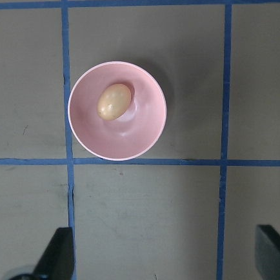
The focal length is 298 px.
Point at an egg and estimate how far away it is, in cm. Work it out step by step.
Pixel: (114, 101)
Endpoints: (99, 116), (127, 88)
Size in pixels = √((127 - 99)² + (116 - 88)²) = 40 px
True size ≈ 5.8 cm
Distance from the camera = focal length × true size / size in pixels = 298 × 5.8 / 40 = 43.2 cm
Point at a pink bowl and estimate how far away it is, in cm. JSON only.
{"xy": [137, 135], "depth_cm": 44.3}
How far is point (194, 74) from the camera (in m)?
0.443
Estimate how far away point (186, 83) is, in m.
0.445
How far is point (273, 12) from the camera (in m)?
0.425
